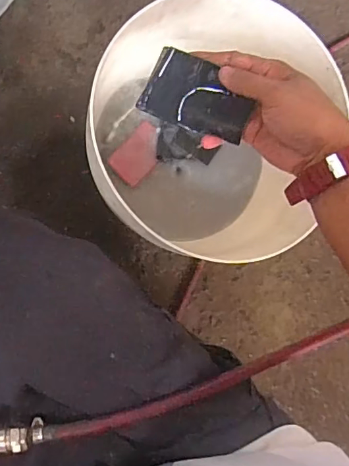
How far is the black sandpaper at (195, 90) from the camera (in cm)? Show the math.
Edges: (150, 75), (249, 119)
Actual span ≈ 10.8 cm
Span in the image = √((249 − 150)² + (119 − 75)²) = 108 px
Focal length ≈ 460 px
Depth = focal length × actual span ÷ span in the image = 460 × 10.8 ÷ 108 = 46.0 cm
